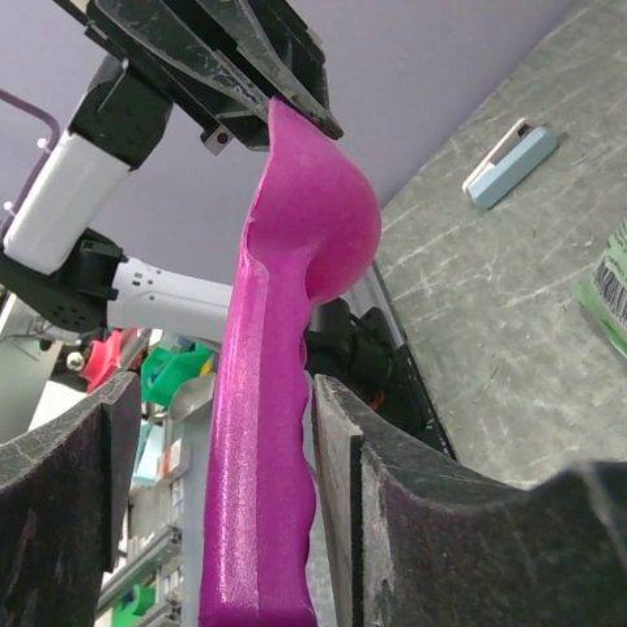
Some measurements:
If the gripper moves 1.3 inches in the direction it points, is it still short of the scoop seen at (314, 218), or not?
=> yes
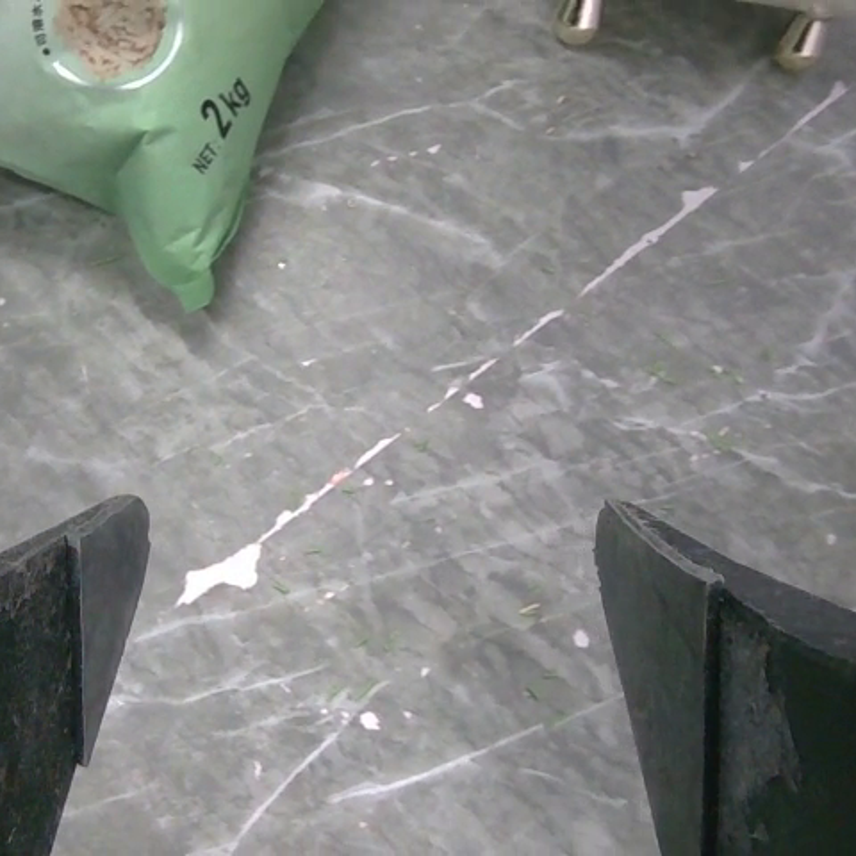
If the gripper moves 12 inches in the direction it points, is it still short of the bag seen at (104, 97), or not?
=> no
